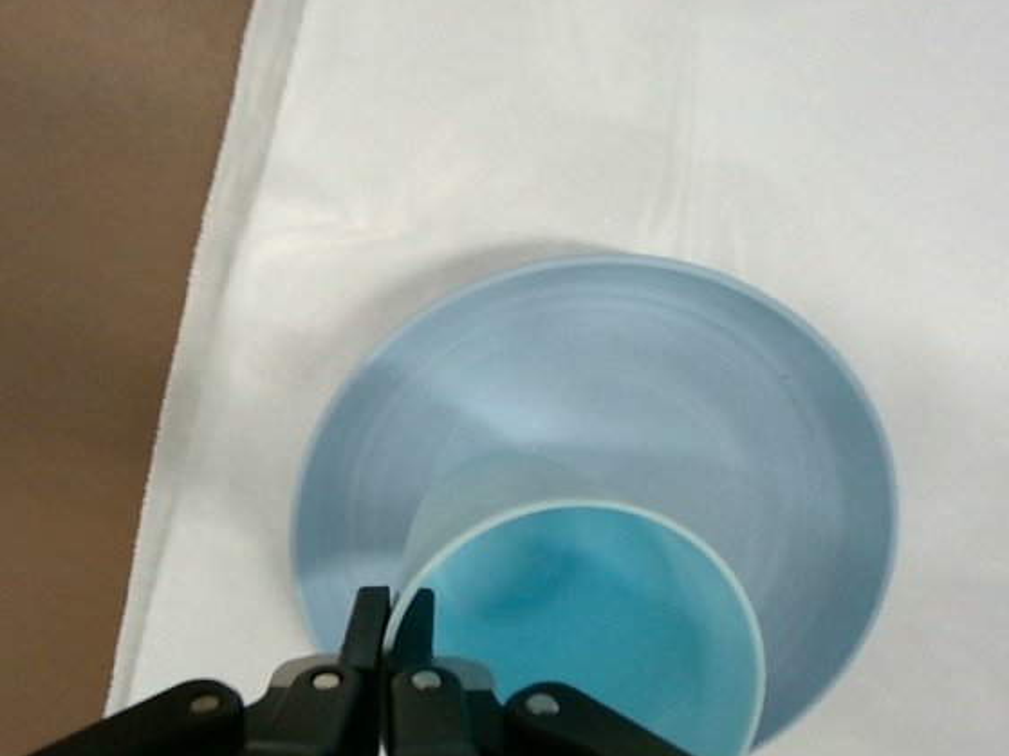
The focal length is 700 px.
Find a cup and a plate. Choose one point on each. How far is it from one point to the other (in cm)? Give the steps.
Cup: at (565, 583), depth ≈ 21.8 cm
Plate: at (650, 374), depth ≈ 22.9 cm
Offset in the image plane ≈ 7.2 cm
Depth offset = 22.9 - 21.8 = 1.1 cm
Total distance = √(offset in the image plane² + depth offset²) = √(7.2² + 1.1²) = 7.3 cm
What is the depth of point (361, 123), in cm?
21.5
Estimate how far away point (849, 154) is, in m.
0.215
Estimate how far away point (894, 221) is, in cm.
22.0
